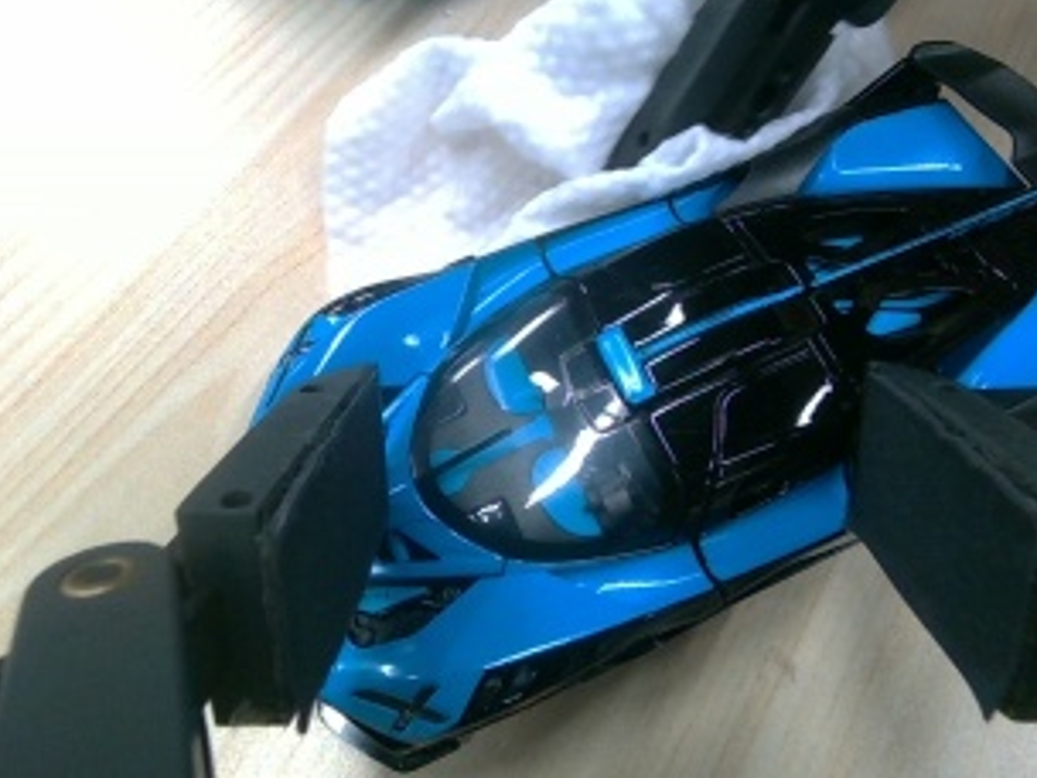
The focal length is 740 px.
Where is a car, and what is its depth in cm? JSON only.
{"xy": [622, 363], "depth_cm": 10.3}
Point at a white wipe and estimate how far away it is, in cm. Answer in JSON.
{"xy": [472, 138], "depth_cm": 13.4}
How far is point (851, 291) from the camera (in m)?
0.107
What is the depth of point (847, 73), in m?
0.120
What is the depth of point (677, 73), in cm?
10.9
